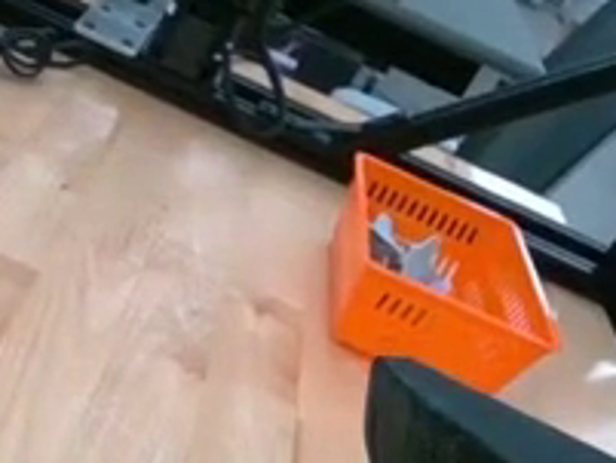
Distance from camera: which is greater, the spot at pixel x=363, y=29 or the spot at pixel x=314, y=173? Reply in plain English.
Between the spot at pixel x=363, y=29 and the spot at pixel x=314, y=173, the one lying at greater depth is the spot at pixel x=363, y=29.
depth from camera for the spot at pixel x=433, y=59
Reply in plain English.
The estimated depth of the spot at pixel x=433, y=59 from the camera is 105.6 cm.
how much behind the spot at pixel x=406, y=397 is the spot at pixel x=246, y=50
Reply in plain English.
With the spot at pixel x=406, y=397 set to zero depth, the spot at pixel x=246, y=50 sits at 63.9 cm.
